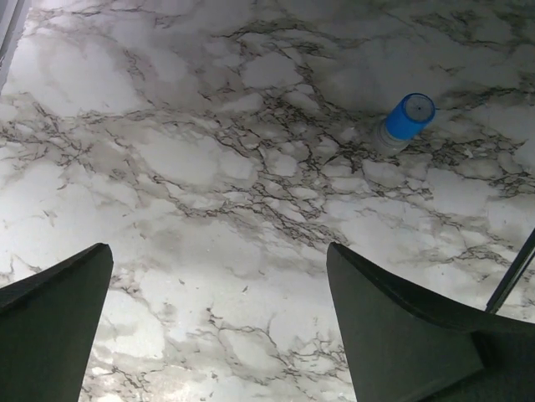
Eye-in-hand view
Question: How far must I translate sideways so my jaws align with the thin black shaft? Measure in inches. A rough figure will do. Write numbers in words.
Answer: seven inches to the right

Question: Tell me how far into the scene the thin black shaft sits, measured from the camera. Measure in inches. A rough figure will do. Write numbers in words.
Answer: nine inches

